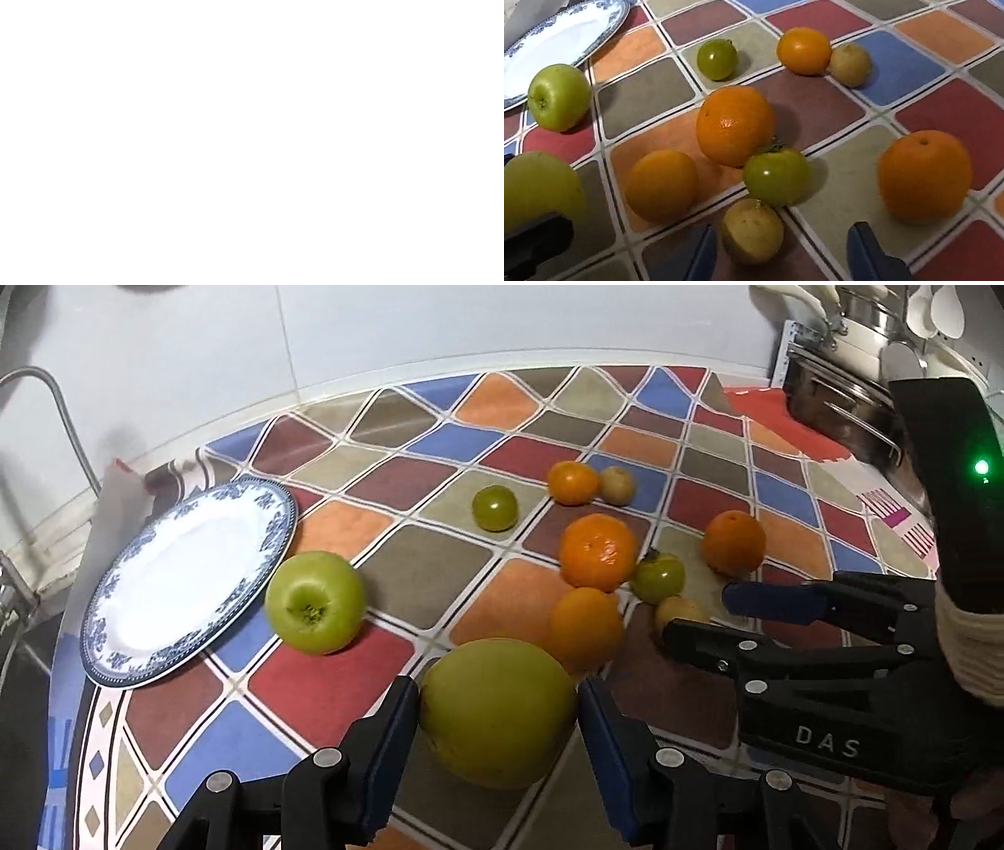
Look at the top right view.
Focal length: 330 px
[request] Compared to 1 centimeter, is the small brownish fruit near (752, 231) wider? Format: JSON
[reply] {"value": true}
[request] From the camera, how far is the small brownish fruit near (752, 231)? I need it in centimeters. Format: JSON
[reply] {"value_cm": 12}
